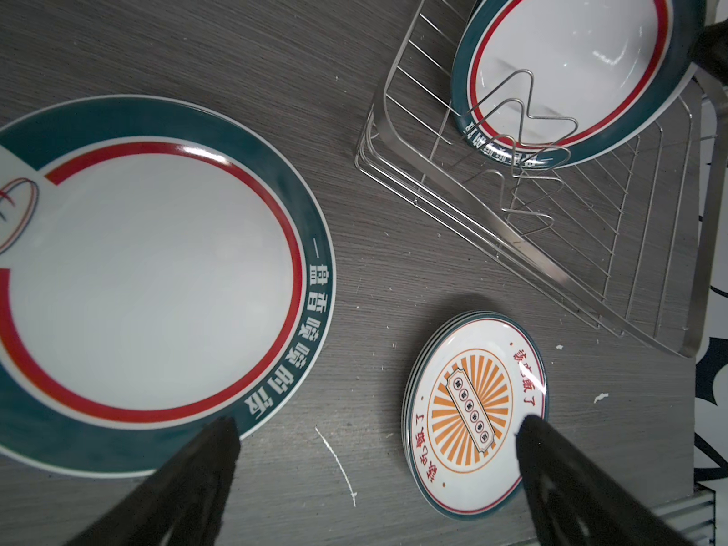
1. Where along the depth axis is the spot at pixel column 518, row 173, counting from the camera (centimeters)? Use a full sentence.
The spot at pixel column 518, row 173 lies at roughly 35.9 cm from the camera.
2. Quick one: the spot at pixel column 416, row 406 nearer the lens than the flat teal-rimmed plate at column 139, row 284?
No.
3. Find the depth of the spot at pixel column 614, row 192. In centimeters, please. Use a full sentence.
From the viewpoint of this photo, the spot at pixel column 614, row 192 is 44.1 cm away.
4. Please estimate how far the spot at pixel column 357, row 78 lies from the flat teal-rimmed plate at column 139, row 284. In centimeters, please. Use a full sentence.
The vector from the spot at pixel column 357, row 78 to the flat teal-rimmed plate at column 139, row 284 has a length of 23.7 cm.
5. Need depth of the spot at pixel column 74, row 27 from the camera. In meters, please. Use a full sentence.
Relative to the camera, the spot at pixel column 74, row 27 sits at a depth of 0.201 m.
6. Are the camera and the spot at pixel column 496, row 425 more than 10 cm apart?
Yes.
